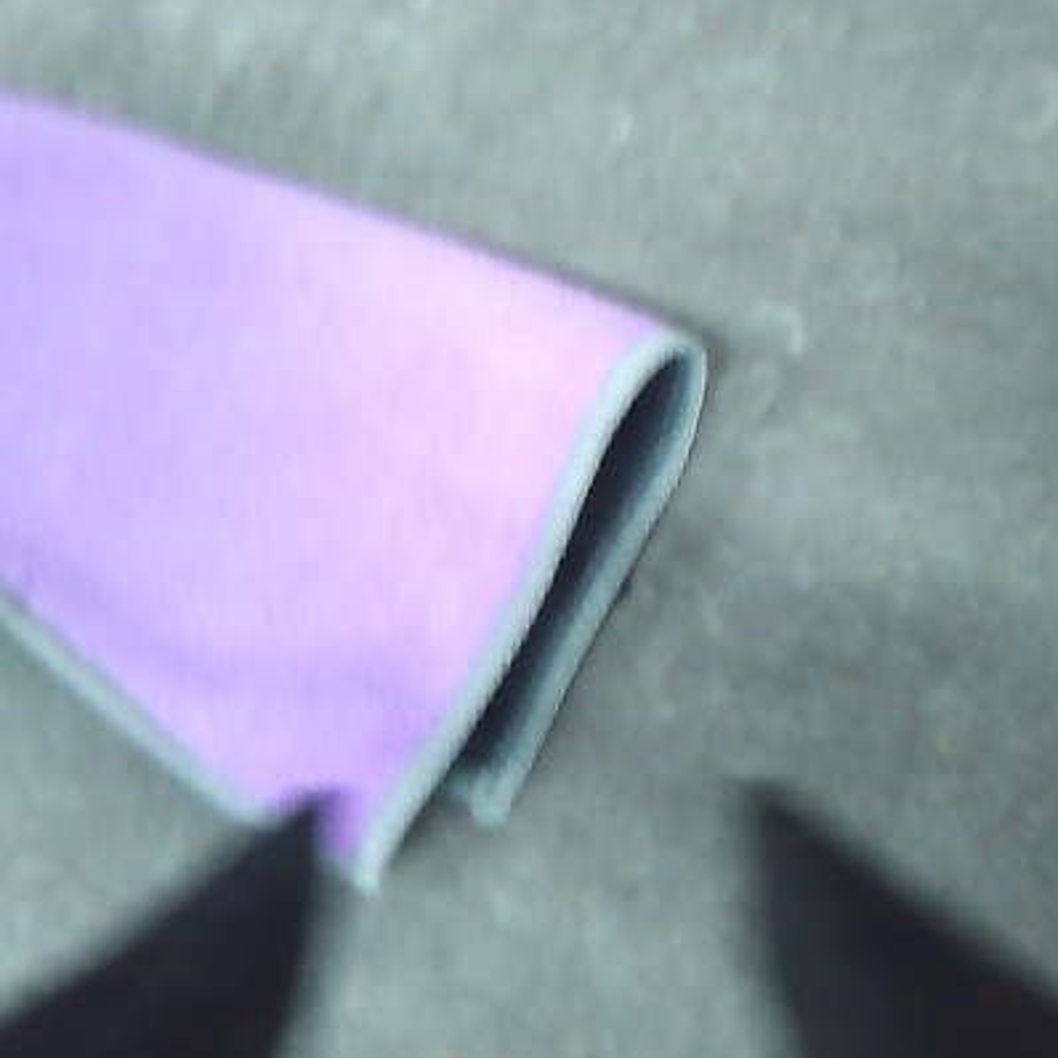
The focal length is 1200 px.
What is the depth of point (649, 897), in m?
0.204
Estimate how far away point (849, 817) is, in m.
0.196
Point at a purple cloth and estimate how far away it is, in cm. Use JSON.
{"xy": [253, 434], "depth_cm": 25.7}
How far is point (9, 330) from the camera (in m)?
0.291
